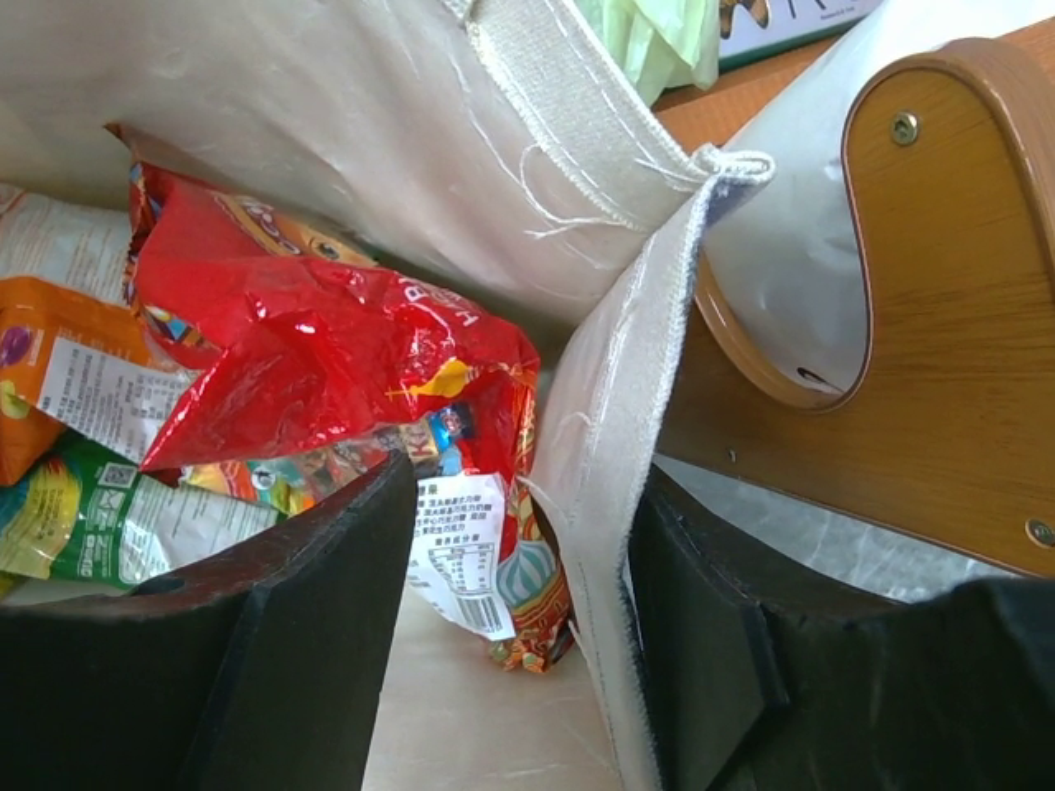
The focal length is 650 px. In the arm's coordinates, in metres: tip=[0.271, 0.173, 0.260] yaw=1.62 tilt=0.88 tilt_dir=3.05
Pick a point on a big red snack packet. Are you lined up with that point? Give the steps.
Big red snack packet: at (323, 350)
Spot straight below the gripper: (493, 446)
Gap right in the picture: about -0.049 m
Gap up in the picture: about 0.029 m
Picture right, in the arm's axes = (cos(yaw), sin(yaw)) = (cos(1.62), sin(1.62)) = (-0.049, 0.999)
Picture up, in the arm's axes = (-sin(yaw), cos(yaw)) = (-0.999, -0.049)
Move = gap right * picture right + gap up * picture up = -0.049 * (-0.049, 0.999) + 0.029 * (-0.999, -0.049) = (-0.027, -0.050) m
New position = tip + move = (0.271, 0.173) + (-0.027, -0.050) = (0.244, 0.123) m
Distance to move = sqrt((-0.027)^2 + (-0.050)^2) = 0.057 m
Lined up (within 0.02 m)? 0.057 >= 0.02, so no
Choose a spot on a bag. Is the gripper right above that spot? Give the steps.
Bag: at (467, 132)
Spot straight below the gripper: (493, 446)
Gap right in the picture: about -0.011 m
Gap up in the picture: about 0.086 m
Picture right, in the arm's axes = (cos(yaw), sin(yaw)) = (cos(1.62), sin(1.62)) = (-0.049, 0.999)
Picture up, in the arm's axes = (-sin(yaw), cos(yaw)) = (-0.999, -0.049)
Move = gap right * picture right + gap up * picture up = -0.011 * (-0.049, 0.999) + 0.086 * (-0.999, -0.049) = (-0.085, -0.015) m
New position = tip + move = (0.271, 0.173) + (-0.085, -0.015) = (0.186, 0.158) m
Distance to move = sqrt((-0.085)^2 + (-0.015)^2) = 0.086 m
Lined up (within 0.02 m)? 0.086 >= 0.02, so no
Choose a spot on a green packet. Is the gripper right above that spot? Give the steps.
Green packet: at (83, 518)
Spot straight below the gripper: (493, 446)
Gap right in the picture: about -0.160 m
Gap up in the picture: about -0.032 m
Picture right, in the arm's axes = (cos(yaw), sin(yaw)) = (cos(1.62), sin(1.62)) = (-0.049, 0.999)
Picture up, in the arm's axes = (-sin(yaw), cos(yaw)) = (-0.999, -0.049)
Move = gap right * picture right + gap up * picture up = -0.160 * (-0.049, 0.999) + (-0.032) * (-0.999, -0.049) = (0.040, -0.158) m
New position = tip + move = (0.271, 0.173) + (0.040, -0.158) = (0.311, 0.015) m
Distance to move = sqrt(0.040^2 + (-0.158)^2) = 0.163 m
Lined up (within 0.02 m)? 0.163 >= 0.02, so no
